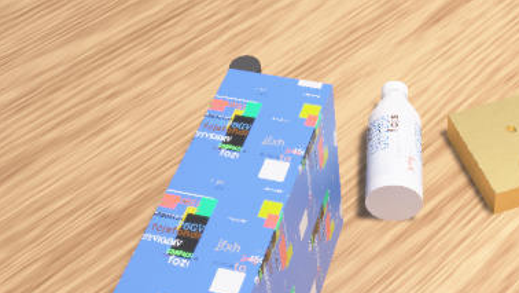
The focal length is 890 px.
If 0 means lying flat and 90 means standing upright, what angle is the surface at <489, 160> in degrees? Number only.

0

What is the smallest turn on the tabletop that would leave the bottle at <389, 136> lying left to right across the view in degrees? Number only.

84

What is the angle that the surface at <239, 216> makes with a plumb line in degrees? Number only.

90

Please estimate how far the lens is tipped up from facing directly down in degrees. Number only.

42

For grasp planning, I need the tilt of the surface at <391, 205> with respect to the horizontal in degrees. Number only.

90

